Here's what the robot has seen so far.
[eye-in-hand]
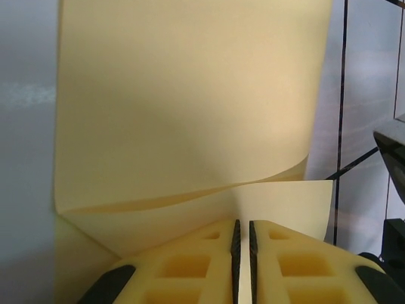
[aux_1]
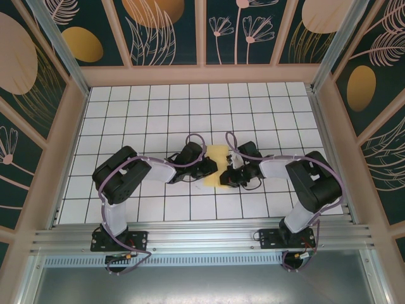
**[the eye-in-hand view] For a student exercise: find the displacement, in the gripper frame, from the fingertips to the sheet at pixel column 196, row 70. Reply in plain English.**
To touch the sheet at pixel column 196, row 70, the robot must shift its gripper 0.013 m left, 0.049 m up and 0.011 m forward.

